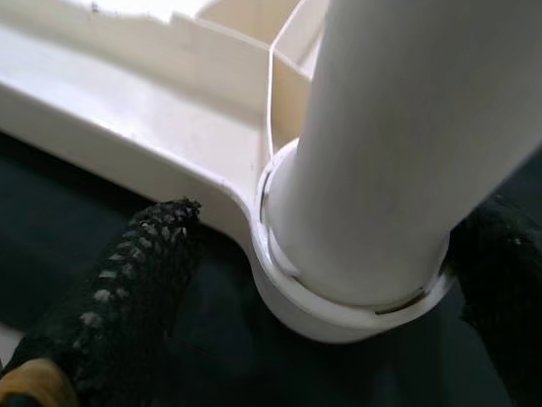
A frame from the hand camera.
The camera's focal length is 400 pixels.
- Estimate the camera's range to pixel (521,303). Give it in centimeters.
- 7cm.
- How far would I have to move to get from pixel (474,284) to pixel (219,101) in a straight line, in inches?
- 5in.
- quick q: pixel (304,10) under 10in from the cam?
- Yes.
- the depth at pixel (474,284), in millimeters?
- 77mm.
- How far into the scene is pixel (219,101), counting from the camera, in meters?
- 0.18m.
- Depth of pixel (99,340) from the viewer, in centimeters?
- 6cm.
